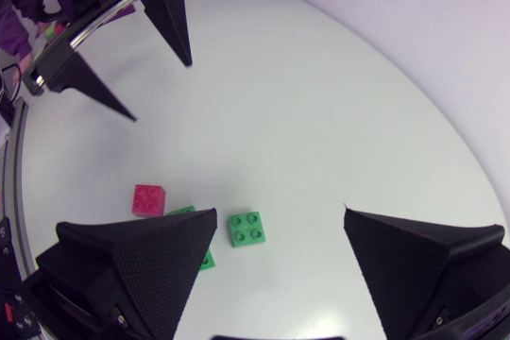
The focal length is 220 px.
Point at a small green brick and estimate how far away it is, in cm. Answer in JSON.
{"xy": [246, 228], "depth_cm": 19.6}
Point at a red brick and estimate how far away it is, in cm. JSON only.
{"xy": [148, 199], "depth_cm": 18.3}
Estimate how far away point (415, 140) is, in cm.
35.7
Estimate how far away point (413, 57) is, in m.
0.459
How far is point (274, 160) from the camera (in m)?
0.262
